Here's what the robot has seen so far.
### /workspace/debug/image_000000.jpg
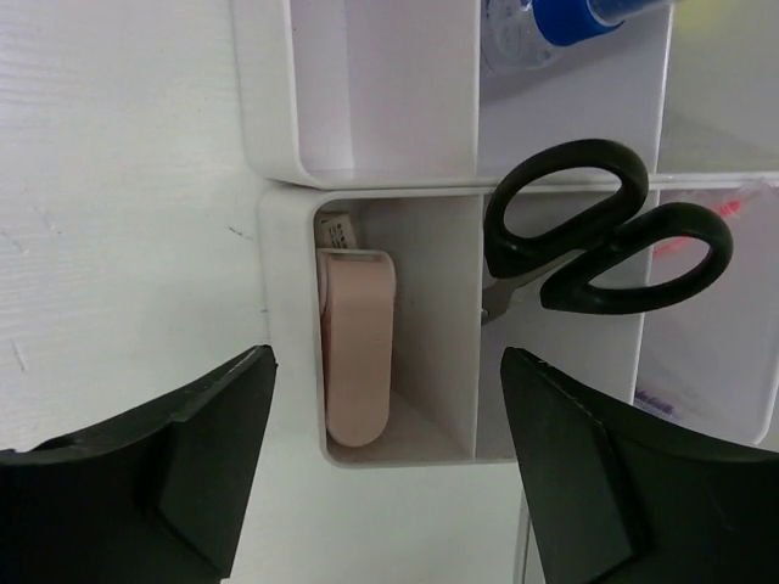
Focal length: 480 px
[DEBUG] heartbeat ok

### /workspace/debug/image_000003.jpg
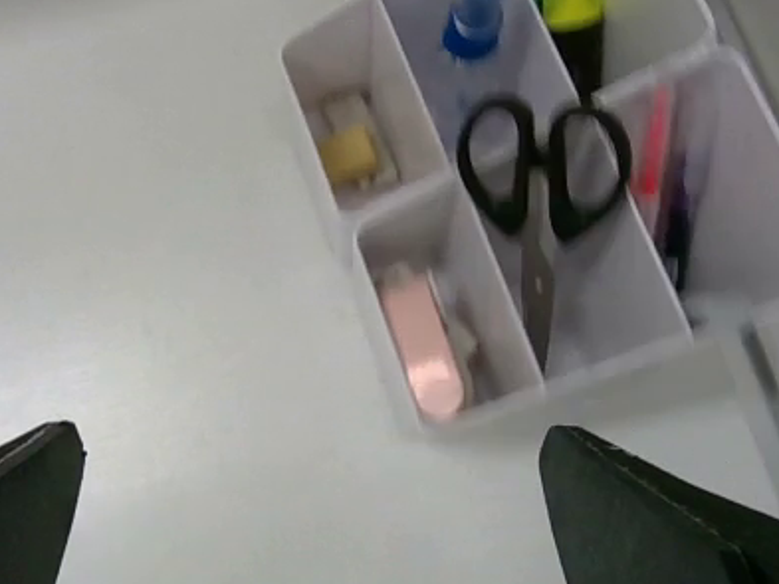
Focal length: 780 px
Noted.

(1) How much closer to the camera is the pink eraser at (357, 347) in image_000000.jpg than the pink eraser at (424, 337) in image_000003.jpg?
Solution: 163 mm
